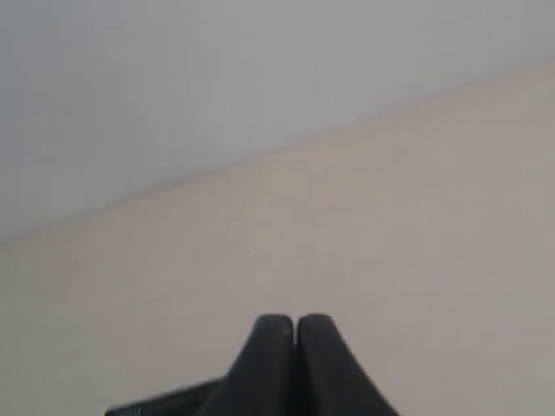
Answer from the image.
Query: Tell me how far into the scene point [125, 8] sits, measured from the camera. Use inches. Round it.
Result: 22
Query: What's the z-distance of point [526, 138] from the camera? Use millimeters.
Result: 498
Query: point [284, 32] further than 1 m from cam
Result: No
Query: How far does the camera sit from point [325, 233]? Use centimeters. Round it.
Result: 50
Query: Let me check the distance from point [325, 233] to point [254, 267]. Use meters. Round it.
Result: 0.06
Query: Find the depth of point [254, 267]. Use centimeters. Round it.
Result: 50
